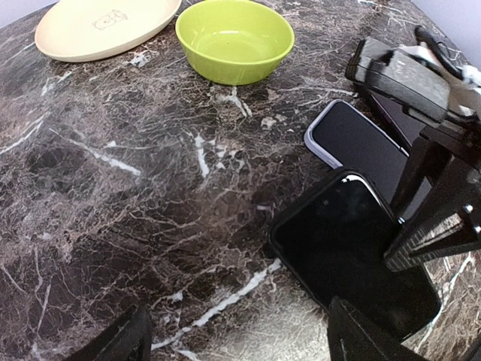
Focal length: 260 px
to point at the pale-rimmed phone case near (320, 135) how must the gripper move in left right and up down right by 0.074 metres; up by 0.035 metres
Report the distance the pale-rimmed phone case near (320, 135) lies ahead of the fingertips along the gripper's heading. 0.156 metres
